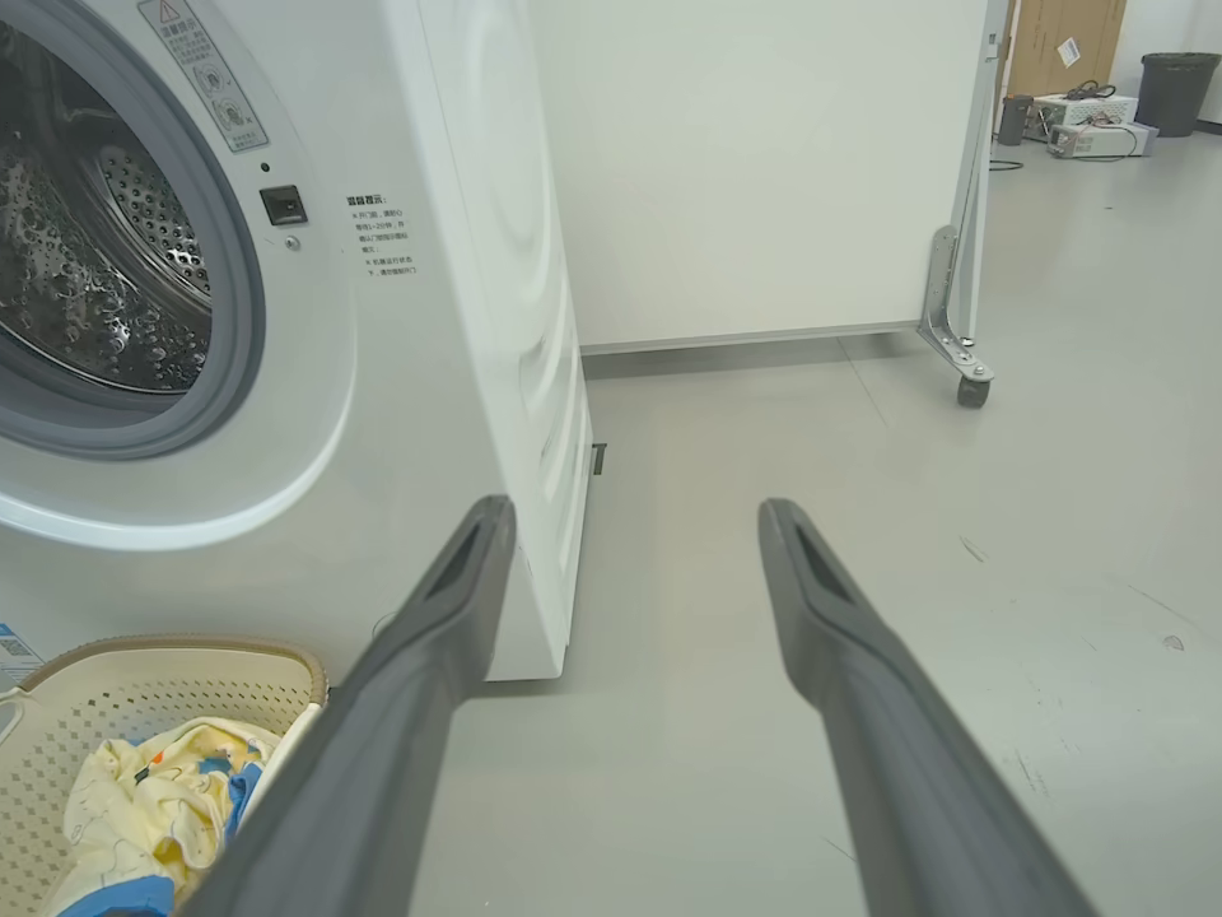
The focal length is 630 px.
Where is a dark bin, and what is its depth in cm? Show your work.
Position in the image: (1165, 91)
Endpoints: (1172, 136), (1182, 53)
Apparent size = sqrt((1182 - 1172)**2 + (136 - 53)**2) = 84 px
True size ~ 29.0 cm
Distance = focal length * true size / apparent size = 630 * 29.0 / 84 = 217.5 cm
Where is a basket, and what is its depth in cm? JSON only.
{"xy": [116, 688], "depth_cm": 54.9}
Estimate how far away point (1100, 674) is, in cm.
58.1
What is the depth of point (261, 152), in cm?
34.6
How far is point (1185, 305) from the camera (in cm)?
119.9
